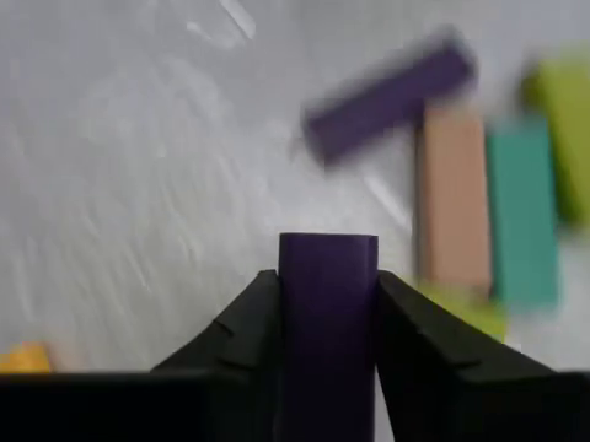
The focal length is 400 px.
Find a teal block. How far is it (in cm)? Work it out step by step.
Pixel: (521, 189)
Opposite edges: (518, 121), (527, 309)
Size in the image = √((527 - 518)² + (309 - 121)²) = 188 px
True size ≈ 7.4 cm
Depth = focal length × true size / size in the image = 400 × 7.4 / 188 = 15.7 cm
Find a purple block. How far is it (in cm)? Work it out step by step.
Pixel: (387, 104)
Opposite edges: (311, 148), (472, 61)
Size in the image = √((472 - 311)² + (148 - 61)²) = 183 px
True size ≈ 7.9 cm
Depth = focal length × true size / size in the image = 400 × 7.9 / 183 = 17.3 cm
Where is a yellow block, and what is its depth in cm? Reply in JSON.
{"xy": [27, 360], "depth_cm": 16.0}
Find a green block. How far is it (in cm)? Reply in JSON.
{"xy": [562, 90], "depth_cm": 16.3}
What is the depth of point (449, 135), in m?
0.162
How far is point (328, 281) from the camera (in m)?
0.092
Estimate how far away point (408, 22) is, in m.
0.191
